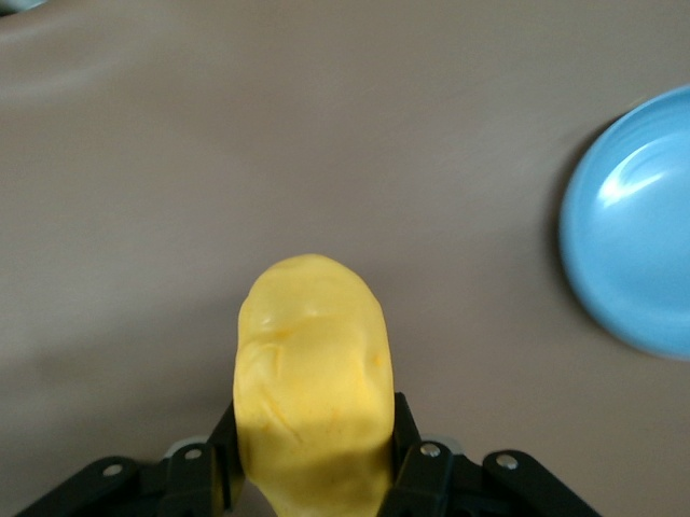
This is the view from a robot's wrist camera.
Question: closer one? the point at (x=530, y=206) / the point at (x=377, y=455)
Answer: the point at (x=377, y=455)

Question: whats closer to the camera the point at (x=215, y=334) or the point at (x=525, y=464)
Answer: the point at (x=525, y=464)

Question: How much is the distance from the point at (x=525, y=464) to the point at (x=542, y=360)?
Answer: 10.0 inches

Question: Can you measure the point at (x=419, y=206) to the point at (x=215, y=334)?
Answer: 8.1 inches

